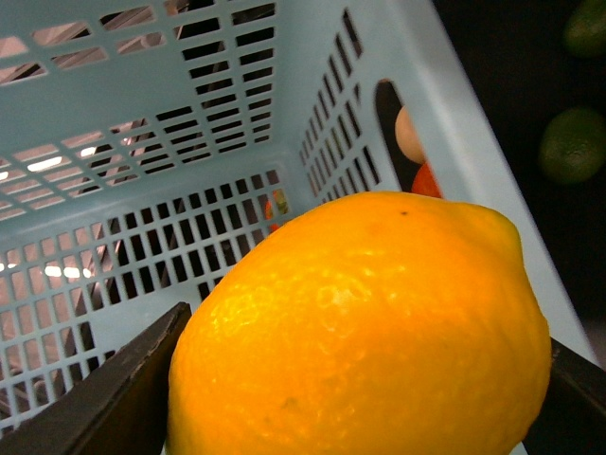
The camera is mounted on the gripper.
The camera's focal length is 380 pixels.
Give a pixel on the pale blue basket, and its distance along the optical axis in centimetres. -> (141, 142), 25.0 cm
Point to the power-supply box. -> not found
